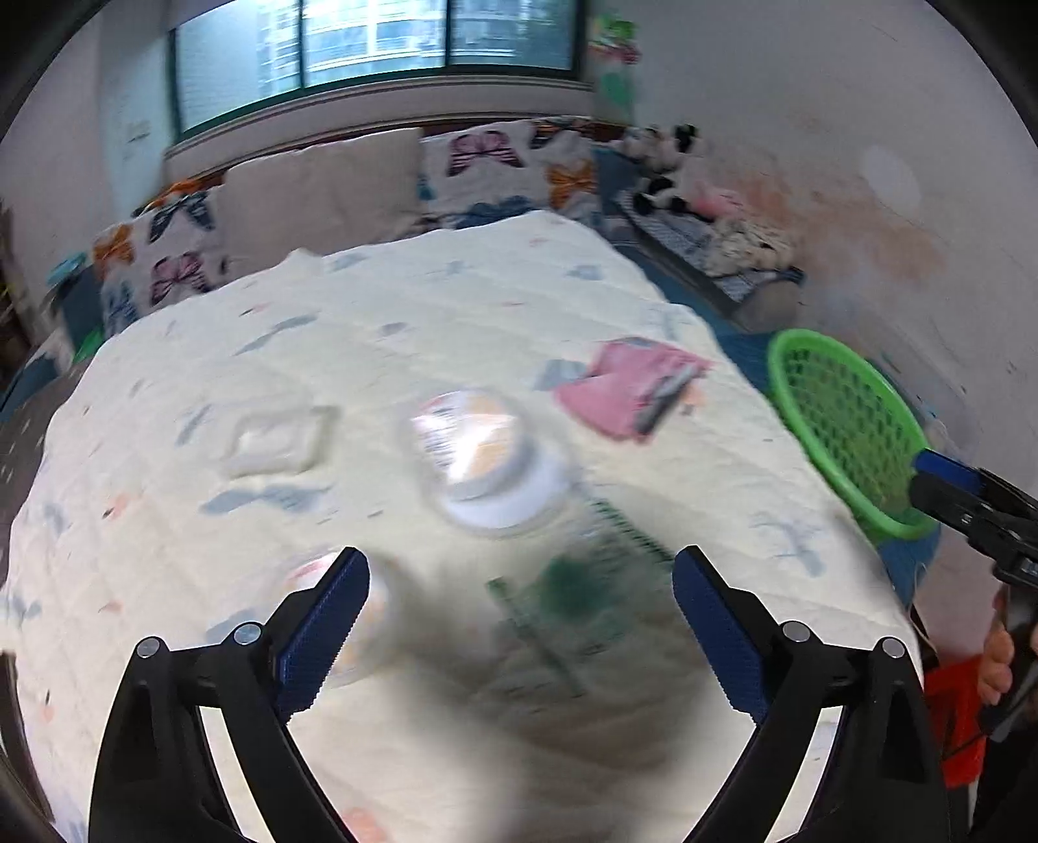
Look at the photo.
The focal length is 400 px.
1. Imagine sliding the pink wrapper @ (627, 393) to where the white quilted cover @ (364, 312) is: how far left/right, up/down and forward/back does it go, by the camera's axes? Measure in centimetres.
21.5 cm left / 9.6 cm up / 11.8 cm forward
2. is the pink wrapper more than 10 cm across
no
